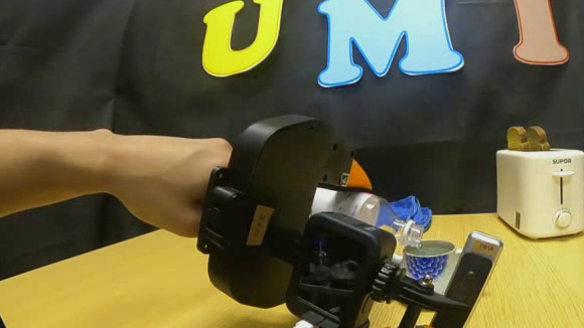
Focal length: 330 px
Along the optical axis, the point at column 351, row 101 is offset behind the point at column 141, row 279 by 25.6 centimetres.
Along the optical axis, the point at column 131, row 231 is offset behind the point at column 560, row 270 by 77.1 centimetres.
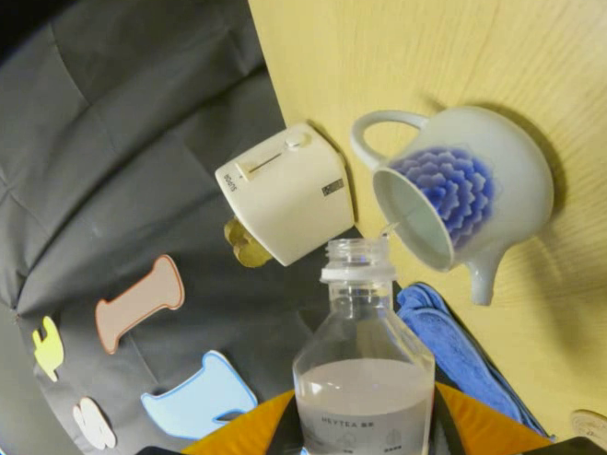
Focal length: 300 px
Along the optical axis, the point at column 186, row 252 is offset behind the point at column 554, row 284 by 50.8 centimetres.
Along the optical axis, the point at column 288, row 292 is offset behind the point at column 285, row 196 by 17.2 centimetres.
